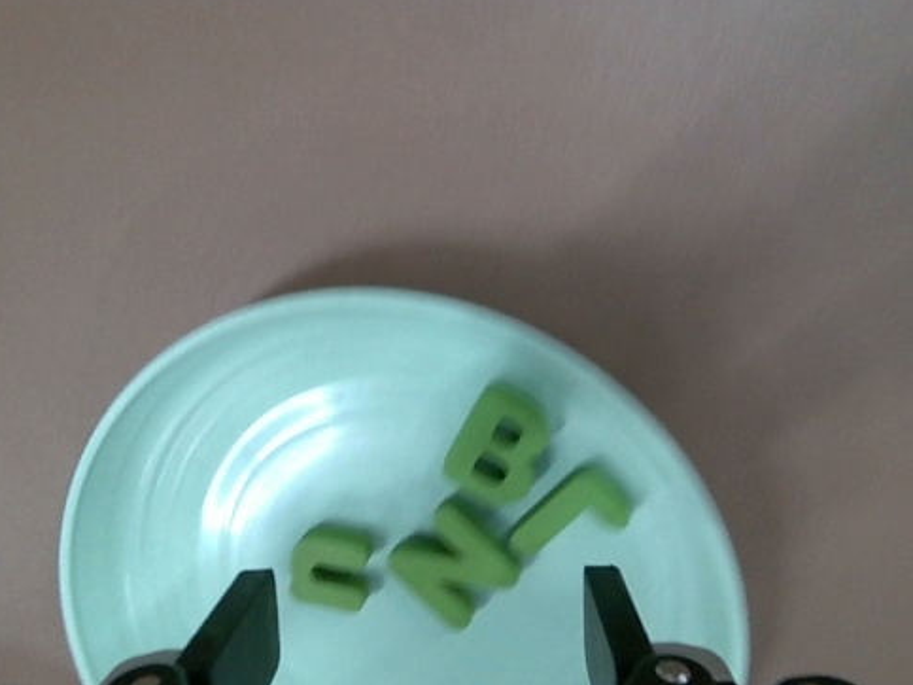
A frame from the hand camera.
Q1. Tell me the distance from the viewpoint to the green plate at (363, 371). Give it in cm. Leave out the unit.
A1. 22.2

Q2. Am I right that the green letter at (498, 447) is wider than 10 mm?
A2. yes

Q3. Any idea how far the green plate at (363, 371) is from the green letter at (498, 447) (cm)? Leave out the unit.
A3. 4.6

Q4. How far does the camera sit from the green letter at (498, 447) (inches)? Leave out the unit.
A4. 8.5

